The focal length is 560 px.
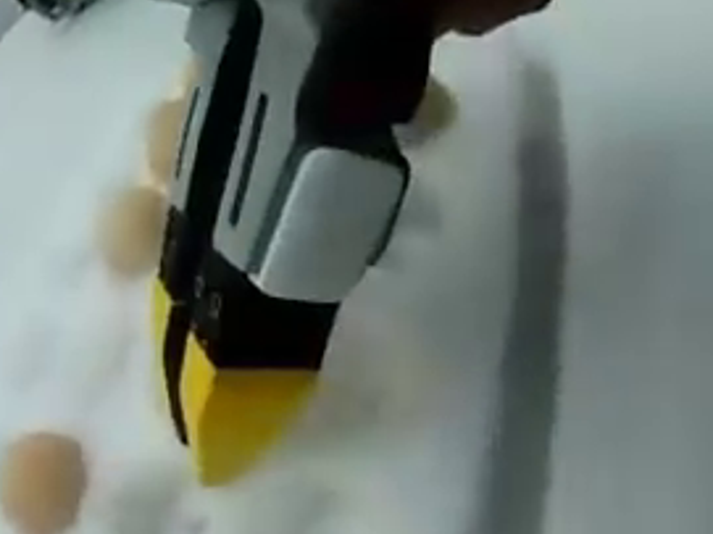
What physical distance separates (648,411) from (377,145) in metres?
0.114

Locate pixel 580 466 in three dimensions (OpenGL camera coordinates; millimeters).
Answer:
(65, -54, -144)

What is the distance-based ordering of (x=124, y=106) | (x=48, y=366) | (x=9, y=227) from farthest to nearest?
(x=124, y=106), (x=9, y=227), (x=48, y=366)

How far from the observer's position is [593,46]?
25.3 cm

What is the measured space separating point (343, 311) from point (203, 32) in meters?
0.091

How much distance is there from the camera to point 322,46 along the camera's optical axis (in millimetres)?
89

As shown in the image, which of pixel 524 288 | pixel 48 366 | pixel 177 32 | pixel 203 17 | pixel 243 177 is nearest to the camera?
pixel 243 177

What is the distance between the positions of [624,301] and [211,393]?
0.436 feet

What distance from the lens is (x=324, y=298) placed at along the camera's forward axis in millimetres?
107

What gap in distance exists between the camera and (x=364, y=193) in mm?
97

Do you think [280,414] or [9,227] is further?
[9,227]

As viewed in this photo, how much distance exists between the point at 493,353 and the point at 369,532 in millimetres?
56

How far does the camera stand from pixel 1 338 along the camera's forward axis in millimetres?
291

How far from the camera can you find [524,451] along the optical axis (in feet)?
0.500

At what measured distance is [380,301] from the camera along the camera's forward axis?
16.5cm

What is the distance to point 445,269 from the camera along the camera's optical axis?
0.537 feet

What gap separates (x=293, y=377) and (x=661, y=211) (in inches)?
5.91

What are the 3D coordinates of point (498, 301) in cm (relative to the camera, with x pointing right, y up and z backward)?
(3.9, -0.9, -15.2)

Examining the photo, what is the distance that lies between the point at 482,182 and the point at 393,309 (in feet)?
0.178

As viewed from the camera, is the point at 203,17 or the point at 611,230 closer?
the point at 203,17

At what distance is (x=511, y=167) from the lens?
0.181 m

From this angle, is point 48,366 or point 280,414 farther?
point 48,366

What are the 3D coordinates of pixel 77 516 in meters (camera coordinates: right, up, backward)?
(-0.092, -0.079, -0.154)
